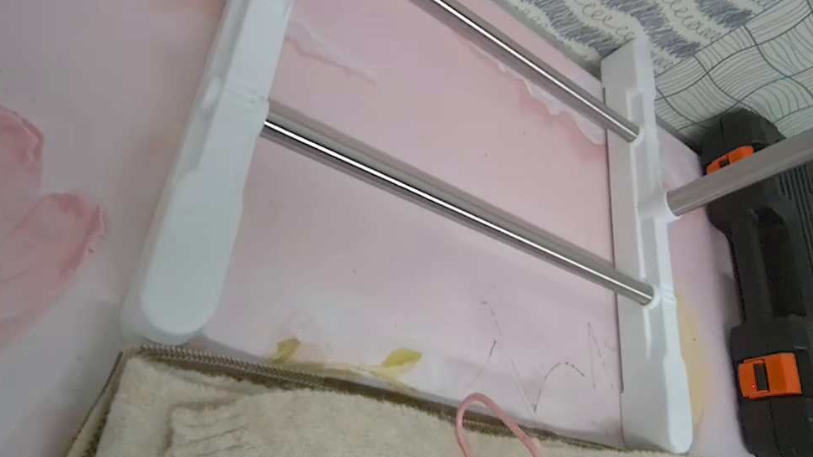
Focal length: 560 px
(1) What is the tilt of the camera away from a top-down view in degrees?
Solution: 39
